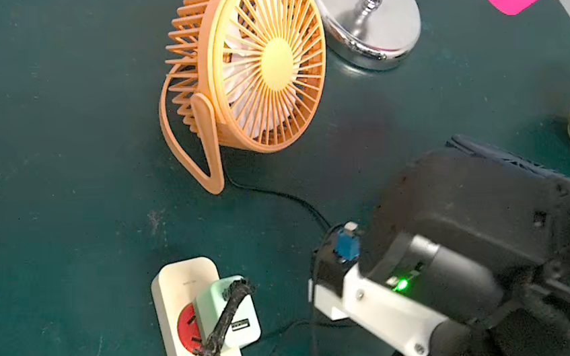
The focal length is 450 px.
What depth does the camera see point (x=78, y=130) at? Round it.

About 36 centimeters

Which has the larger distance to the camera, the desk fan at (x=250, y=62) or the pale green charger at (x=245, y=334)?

The desk fan

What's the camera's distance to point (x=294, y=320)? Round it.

About 37 centimeters

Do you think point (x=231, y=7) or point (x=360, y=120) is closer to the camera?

Point (x=231, y=7)

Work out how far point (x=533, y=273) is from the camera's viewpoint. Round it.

About 18 centimeters

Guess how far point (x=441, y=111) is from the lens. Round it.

About 56 centimeters

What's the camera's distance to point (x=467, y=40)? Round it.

About 64 centimeters

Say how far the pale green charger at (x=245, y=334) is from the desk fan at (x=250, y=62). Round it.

About 18 centimeters

